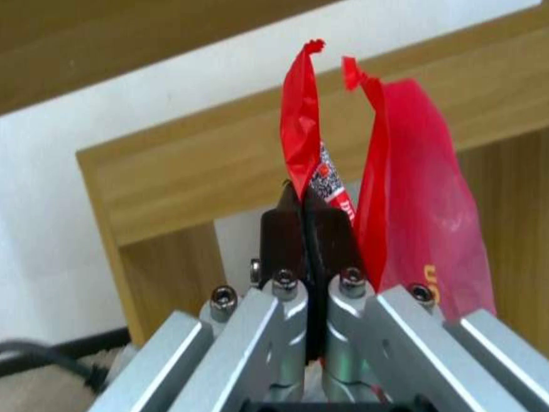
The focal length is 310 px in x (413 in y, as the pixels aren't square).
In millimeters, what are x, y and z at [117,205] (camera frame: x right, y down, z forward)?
(-163, -1, 311)

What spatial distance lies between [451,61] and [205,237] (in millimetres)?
398

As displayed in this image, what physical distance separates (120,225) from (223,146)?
0.127 meters

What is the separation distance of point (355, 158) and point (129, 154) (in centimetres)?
22.2

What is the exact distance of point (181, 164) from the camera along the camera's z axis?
301 millimetres

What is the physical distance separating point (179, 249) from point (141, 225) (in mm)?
119

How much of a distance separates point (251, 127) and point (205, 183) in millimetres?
62

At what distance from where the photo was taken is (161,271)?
381 millimetres

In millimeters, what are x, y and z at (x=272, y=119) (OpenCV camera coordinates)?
(-2, -63, 290)

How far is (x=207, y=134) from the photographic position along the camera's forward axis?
0.294 metres

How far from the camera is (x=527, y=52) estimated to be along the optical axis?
0.887 feet

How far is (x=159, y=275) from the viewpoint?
376mm

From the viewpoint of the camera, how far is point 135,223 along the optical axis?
315 mm

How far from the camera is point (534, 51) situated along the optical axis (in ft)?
0.886

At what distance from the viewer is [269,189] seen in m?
0.305

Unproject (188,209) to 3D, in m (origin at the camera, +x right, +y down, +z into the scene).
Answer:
(-0.089, 0.002, 0.312)

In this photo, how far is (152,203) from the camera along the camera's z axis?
31.1 centimetres

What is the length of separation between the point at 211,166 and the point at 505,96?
0.280 meters
